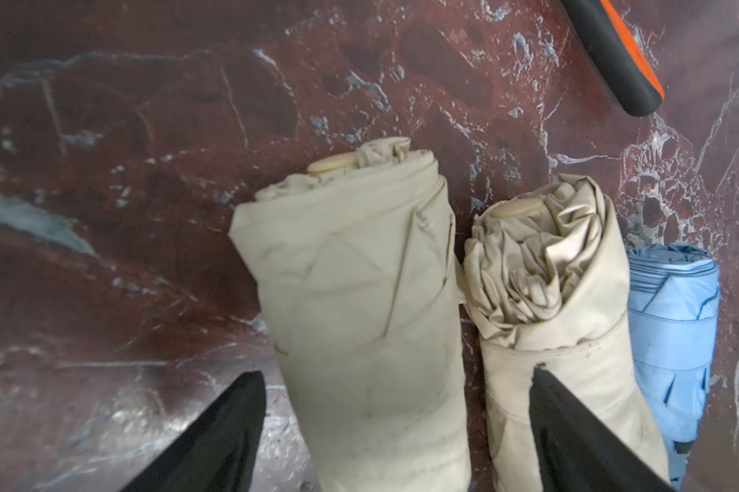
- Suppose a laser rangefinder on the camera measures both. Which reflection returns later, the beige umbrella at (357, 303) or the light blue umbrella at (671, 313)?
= the light blue umbrella
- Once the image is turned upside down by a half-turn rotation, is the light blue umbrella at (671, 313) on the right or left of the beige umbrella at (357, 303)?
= left
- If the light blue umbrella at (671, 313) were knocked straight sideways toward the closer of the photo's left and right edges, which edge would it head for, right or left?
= right
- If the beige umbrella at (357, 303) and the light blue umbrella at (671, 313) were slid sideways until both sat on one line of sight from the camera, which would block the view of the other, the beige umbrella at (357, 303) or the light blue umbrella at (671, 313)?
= the beige umbrella
